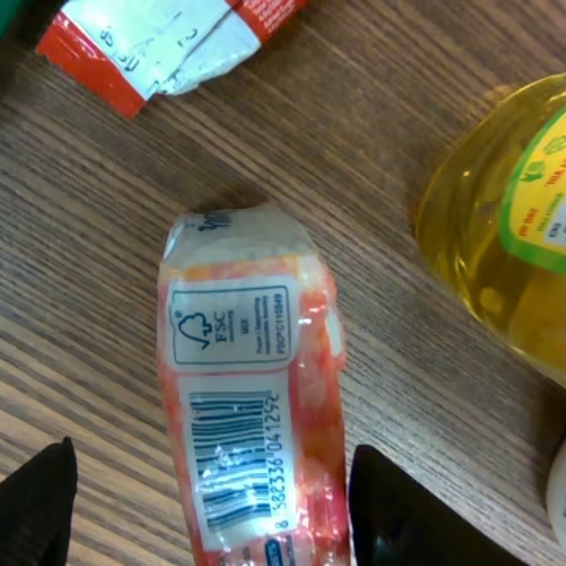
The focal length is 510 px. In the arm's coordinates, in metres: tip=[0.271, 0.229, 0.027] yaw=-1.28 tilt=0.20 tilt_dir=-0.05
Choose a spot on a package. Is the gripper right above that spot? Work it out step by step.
Package: pixel (250, 332)
Where the gripper would land: (210, 469)
Error right in the image ≈ 0.004 m
Error up in the image ≈ 0.032 m
Image right, in the arm's axes = (cos(yaw), sin(yaw)) = (cos(-1.28), sin(-1.28)) = (0.287, -0.958)
Image up, in the arm's axes = (-sin(yaw), cos(yaw)) = (0.958, 0.287)
Move = error right * image right + error up * image up = 0.004 * (0.287, -0.958) + 0.032 * (0.958, 0.287) = (0.032, 0.005) m
New position = tip + move = (0.271, 0.229) + (0.032, 0.005) = (0.303, 0.234) m
Distance to move = sqrt(0.032^2 + 0.005^2) = 0.032 m
Lined up (within 0.02 m)? 0.032 >= 0.02, so no
